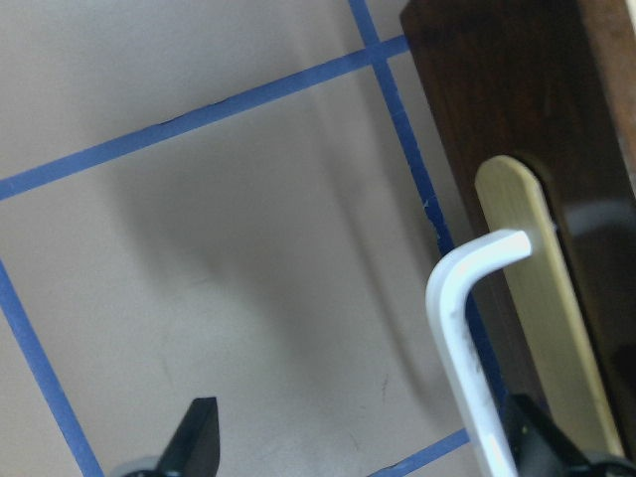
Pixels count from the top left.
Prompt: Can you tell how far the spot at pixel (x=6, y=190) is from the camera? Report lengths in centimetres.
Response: 25 cm.

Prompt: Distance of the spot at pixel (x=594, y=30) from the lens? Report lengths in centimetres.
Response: 12 cm.

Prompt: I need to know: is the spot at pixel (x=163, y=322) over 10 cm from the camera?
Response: Yes.

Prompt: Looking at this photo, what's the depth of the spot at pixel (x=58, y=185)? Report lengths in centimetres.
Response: 26 cm.

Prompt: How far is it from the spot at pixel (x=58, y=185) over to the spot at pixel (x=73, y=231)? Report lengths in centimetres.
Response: 3 cm.

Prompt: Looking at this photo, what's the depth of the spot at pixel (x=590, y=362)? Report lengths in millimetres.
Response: 155 mm.

